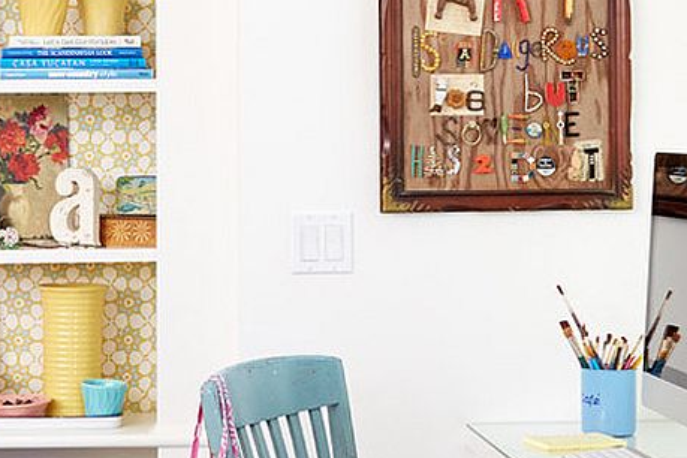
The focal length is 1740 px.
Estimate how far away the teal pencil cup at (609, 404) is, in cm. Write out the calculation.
Opposite edges: (610, 369), (610, 437)
Physical size ≈ 11.8 cm
Size in pixels = 437 - 369 = 68 px
Depth = focal length * physical size / size in pixels = 1740 * 11.8 / 68 = 301.9 cm
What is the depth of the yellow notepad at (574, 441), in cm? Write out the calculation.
Opposite edges: (526, 445), (624, 440)
Physical size ≈ 16.7 cm
Size in pixels = sqrt((624 - 526)^2 + (445 - 440)^2) = 98 px
Depth = focal length * physical size / size in pixels = 1740 * 16.7 / 98 = 296.5 cm
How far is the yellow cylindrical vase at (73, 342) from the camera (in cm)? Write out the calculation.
Opposite edges: (72, 283), (72, 417)
Physical size ≈ 27.5 cm
Size in pixels = 417 - 283 = 134 px
Depth = focal length * physical size / size in pixels = 1740 * 27.5 / 134 = 357.1 cm
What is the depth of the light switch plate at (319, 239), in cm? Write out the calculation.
Opposite edges: (323, 212), (323, 275)
Physical size ≈ 11.9 cm
Size in pixels = 275 - 212 = 63 px
Depth = focal length * physical size / size in pixels = 1740 * 11.9 / 63 = 328.7 cm
